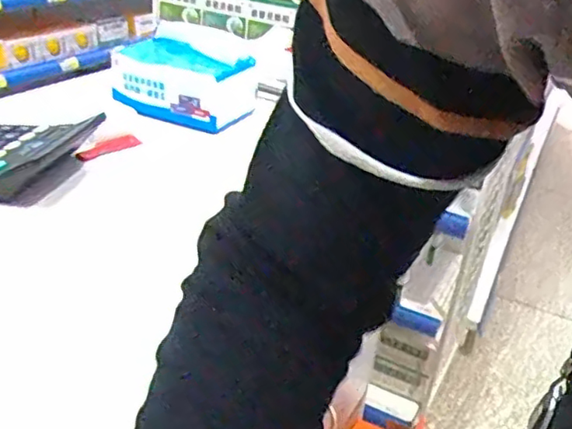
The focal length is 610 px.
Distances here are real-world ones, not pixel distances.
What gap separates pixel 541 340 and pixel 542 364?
8.9 centimetres

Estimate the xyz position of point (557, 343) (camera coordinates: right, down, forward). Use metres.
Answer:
(0.760, 0.362, 1.665)

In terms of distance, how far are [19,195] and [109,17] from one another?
5.153 ft

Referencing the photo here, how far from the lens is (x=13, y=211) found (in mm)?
487

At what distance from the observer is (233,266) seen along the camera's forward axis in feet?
0.95

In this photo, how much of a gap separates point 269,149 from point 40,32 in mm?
1559

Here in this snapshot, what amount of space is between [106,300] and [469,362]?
4.104 ft

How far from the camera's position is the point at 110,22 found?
1912mm

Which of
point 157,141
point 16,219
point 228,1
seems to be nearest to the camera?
point 16,219

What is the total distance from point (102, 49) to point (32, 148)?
5.008 feet

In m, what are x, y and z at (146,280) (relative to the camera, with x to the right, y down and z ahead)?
(-0.141, 0.066, 0.625)

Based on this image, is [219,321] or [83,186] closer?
[219,321]

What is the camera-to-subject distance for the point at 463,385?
150.0 cm

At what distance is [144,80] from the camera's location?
63.8 centimetres

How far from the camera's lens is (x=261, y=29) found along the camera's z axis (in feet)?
3.79

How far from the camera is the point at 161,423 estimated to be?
29.8 centimetres

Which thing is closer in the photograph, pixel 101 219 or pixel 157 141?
pixel 101 219

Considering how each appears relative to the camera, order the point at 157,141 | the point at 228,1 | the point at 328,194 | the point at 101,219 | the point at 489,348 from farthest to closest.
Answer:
the point at 489,348, the point at 228,1, the point at 157,141, the point at 101,219, the point at 328,194

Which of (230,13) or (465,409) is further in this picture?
(465,409)

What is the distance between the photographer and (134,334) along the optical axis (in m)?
0.63

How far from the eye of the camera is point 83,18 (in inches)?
70.19

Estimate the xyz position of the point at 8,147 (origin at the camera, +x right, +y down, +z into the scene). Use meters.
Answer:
(-0.226, -0.055, 0.510)

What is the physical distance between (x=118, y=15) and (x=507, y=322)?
1493mm
